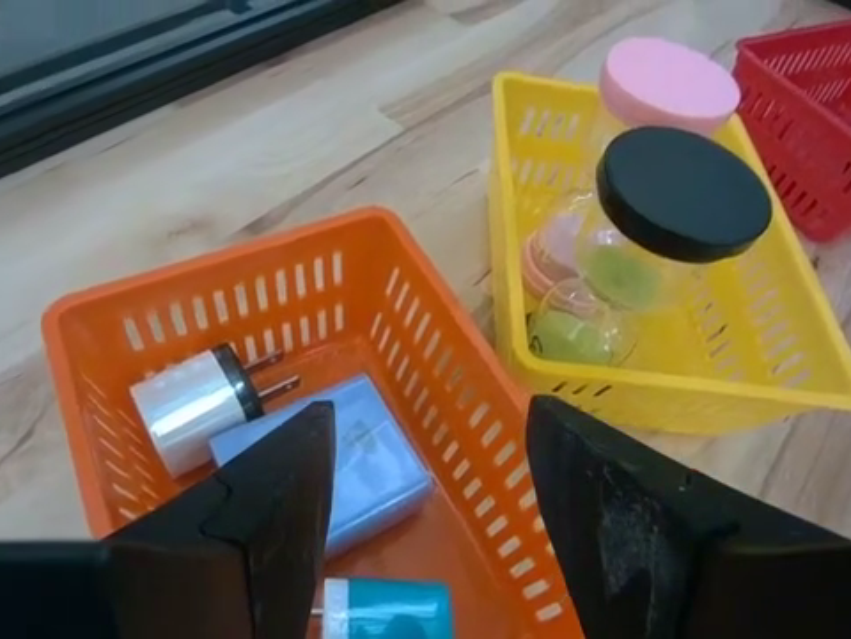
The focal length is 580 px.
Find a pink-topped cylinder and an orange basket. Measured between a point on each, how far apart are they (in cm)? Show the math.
Pink-topped cylinder: pixel (671, 80), depth ≈ 18.1 cm
Orange basket: pixel (114, 329), depth ≈ 17.4 cm
Difference across the image ≈ 19.0 cm
Depth difference = 18.1 − 17.4 = 0.7 cm
Straight-line distance = √(difference across the image² + depth difference²) = √(19.0² + 0.7²) = 19.0 cm
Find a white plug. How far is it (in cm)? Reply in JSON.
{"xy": [194, 400], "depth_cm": 17.7}
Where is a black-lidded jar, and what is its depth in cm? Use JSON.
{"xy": [685, 196], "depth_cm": 15.1}
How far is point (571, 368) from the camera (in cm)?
17.2
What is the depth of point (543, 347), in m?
0.215
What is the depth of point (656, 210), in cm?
14.7
